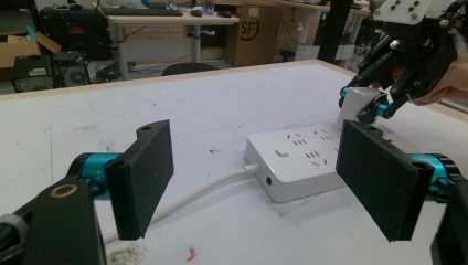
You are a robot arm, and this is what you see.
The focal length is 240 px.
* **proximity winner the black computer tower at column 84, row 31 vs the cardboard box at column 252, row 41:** black computer tower
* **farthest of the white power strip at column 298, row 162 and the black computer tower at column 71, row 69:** black computer tower
